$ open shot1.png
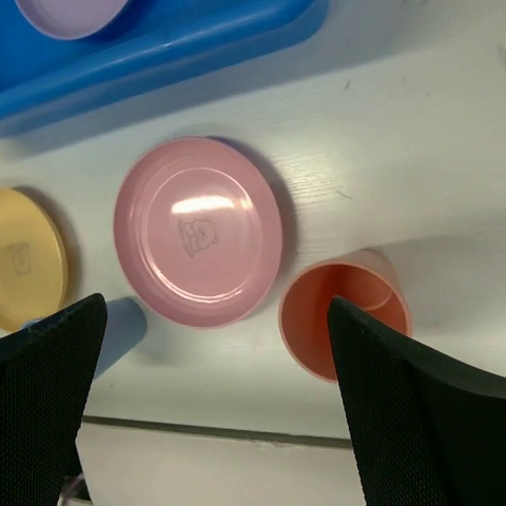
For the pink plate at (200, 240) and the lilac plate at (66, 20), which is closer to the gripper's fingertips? the pink plate
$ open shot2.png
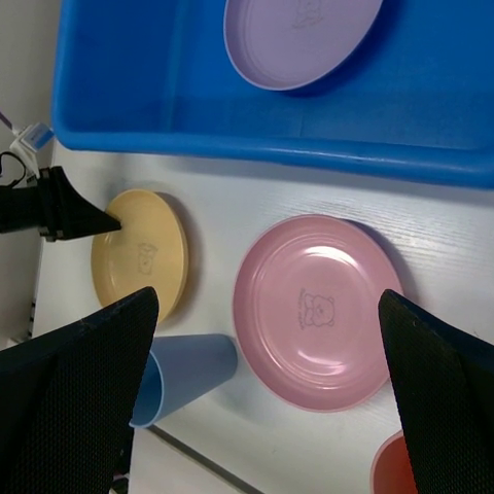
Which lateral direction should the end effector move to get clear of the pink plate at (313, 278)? left
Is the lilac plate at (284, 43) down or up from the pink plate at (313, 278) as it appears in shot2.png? up
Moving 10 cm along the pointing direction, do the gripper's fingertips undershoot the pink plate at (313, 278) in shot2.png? yes
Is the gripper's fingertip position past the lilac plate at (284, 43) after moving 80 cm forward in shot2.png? yes
